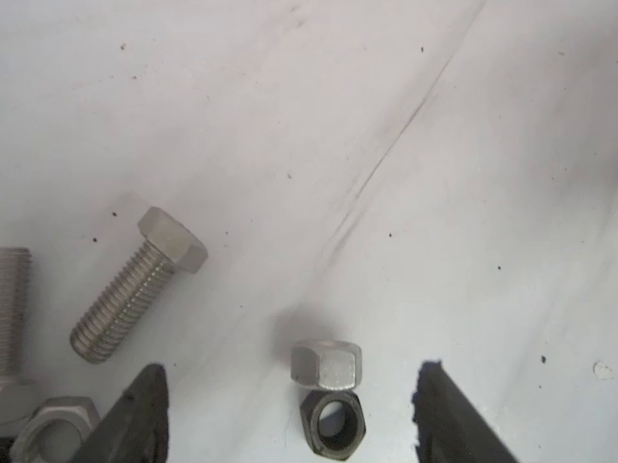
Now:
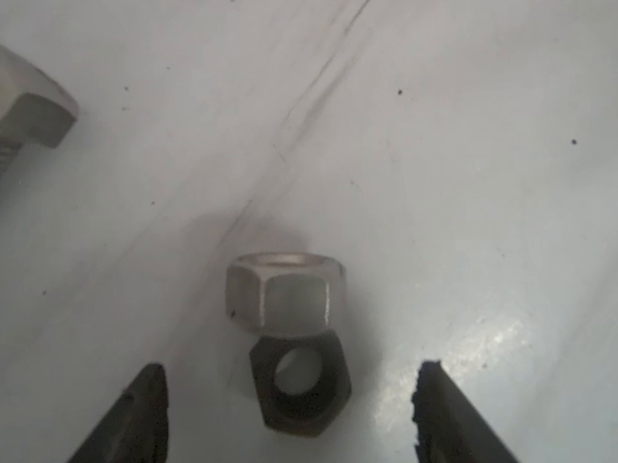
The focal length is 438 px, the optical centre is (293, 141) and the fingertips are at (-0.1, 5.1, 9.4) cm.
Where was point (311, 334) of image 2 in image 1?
[343, 388]
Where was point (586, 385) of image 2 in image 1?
[515, 434]
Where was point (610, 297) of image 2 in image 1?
[527, 373]
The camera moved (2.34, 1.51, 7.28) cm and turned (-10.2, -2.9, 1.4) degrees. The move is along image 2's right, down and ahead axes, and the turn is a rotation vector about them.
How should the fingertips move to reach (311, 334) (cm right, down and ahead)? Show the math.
Same point in image 1: (343, 388)
Lens distortion: small
Without the rotation = (343, 388) rotated by (10.2, 2.9, -1.4) degrees = (366, 294)
Disparity in x = 366 - 311 = 55 px
Pixels from centre = 366 - 293 = 73 px
Depth = (focal length × move right - pixels from centre × move ahead) / disparity = (438 × 2.34 - 73 × 7.28) / 55 = (1024.92 - 531.44) / 55 = 493.48 / 55 = 9.0 cm
Right of the camera ≈ 0.4 cm
Down from the camera ≈ 3.7 cm
Offset = (right, down, depth) - fingertips = (0.4, 3.7, 9.0) - (-0.1, 5.1, 9.4) = (0.5, -1.4, -0.4) cm
Would the fingertips close on that exact spot? maybe
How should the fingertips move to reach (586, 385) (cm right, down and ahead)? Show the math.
Same point in image 1: (515, 434)
Lens distortion: small
Without the rotation = (515, 434) rotated by (10.2, 2.9, -1.4) degrees = (527, 333)
Disparity in x = 527 - 586 = -59 px
Pixels from centre = 527 - 293 = 234 px
Depth = (focal length × move right - pixels from centre × move ahead) / disparity = (438 × 2.34 - 234 × 7.28) / (-59) = (1024.92 - 1703.52) / (-59) = -678.6 / (-59) = 11.5 cm
Right of the camera ≈ 7.7 cm
Down from the camera ≈ 6.0 cm
Offset = (right, down, depth) - fingertips = (7.7, 6.0, 11.5) - (-0.1, 5.1, 9.4) = (7.8, 0.9, 2.1) cm
Would the fingertips close on that exact spot? no
